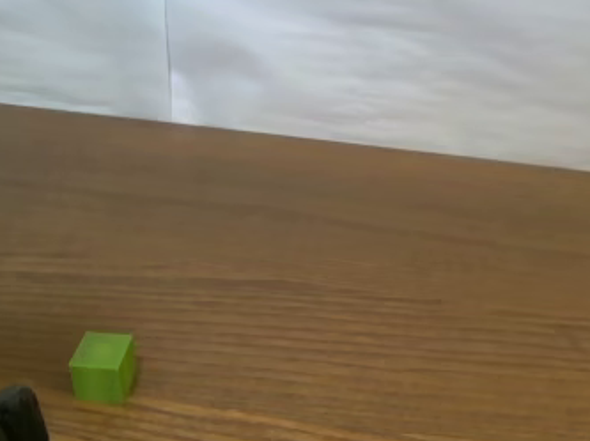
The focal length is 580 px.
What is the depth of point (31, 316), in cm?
36.8
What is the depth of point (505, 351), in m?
0.38
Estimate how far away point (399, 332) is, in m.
0.38
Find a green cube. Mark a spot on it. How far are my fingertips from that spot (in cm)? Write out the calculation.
Where the fingertips would meet: at (326, 421), depth ≈ 9.9 cm
Green cube: at (101, 363), depth ≈ 30.7 cm
Forward = object depth - fingertip depth = 30.7 - 9.9 = 20.8 cm
Right of the fingertips ≈ -11.9 cm
Down from the fingertips ≈ 3.3 cm
Distance = √(forward² + right² + down²) = √(20.8² + (-11.9)² + 3.3²) = 24.2 cm
